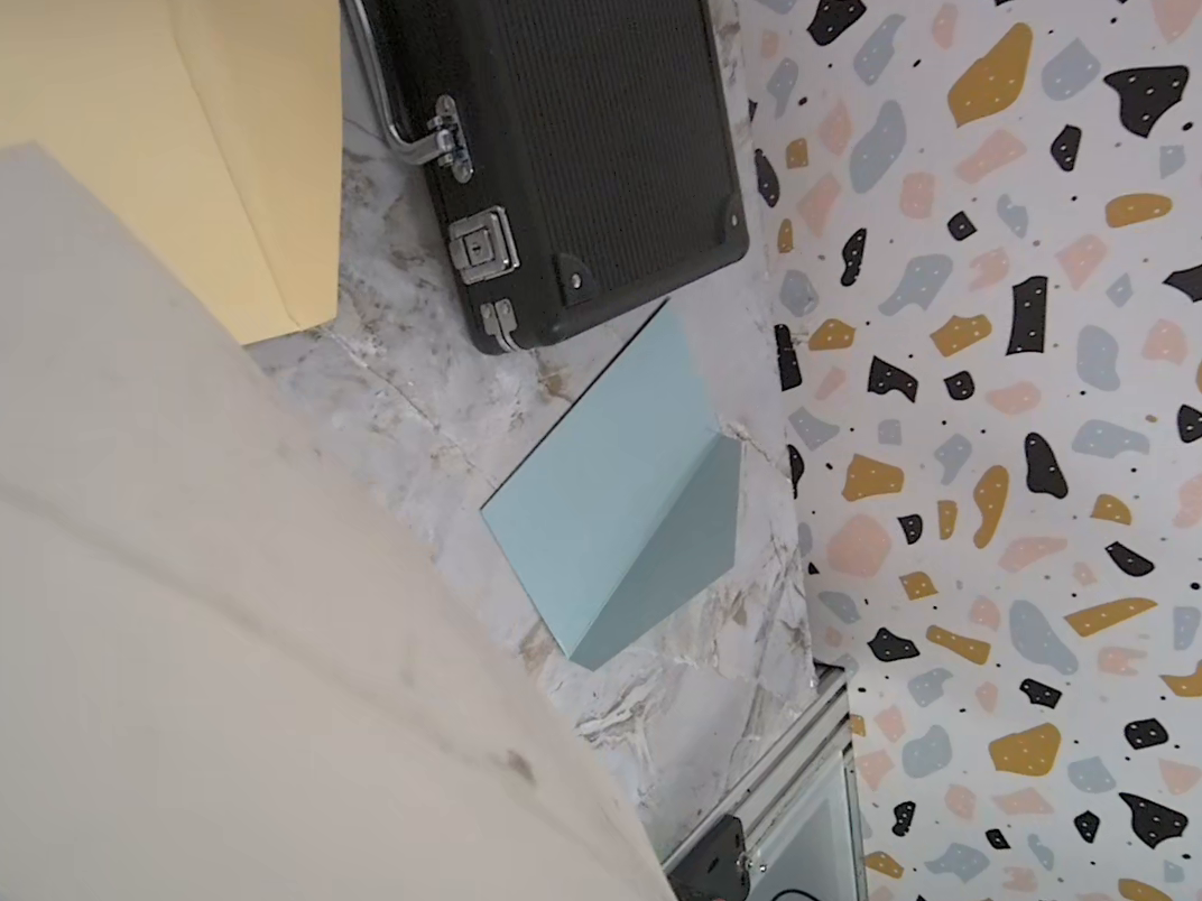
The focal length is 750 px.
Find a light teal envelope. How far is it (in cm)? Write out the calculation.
Pixel: (623, 490)
Edge pixels: (567, 411), (701, 590)
Size in pixels = √((701 − 567)² + (590 − 411)²) = 224 px
Physical size ≈ 13.6 cm
Depth = focal length × physical size / size in pixels = 750 × 13.6 / 224 = 45.5 cm
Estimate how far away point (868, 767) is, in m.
0.740
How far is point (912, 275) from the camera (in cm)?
58.4
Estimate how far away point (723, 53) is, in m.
0.550
